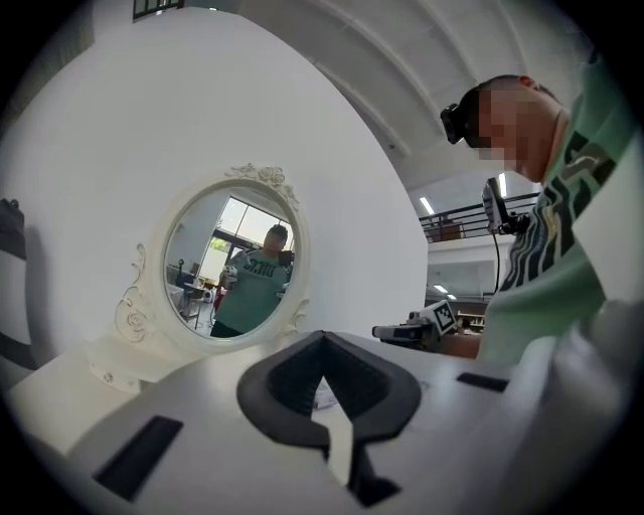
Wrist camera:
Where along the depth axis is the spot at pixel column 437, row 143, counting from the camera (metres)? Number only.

3.466

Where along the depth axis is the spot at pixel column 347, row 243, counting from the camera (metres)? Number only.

0.750

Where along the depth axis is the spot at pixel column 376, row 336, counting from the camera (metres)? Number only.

0.301

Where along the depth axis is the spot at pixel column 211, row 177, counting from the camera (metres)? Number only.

0.414

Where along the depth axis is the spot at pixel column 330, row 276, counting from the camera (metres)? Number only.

0.672

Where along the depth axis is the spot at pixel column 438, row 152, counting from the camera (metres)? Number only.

3.535

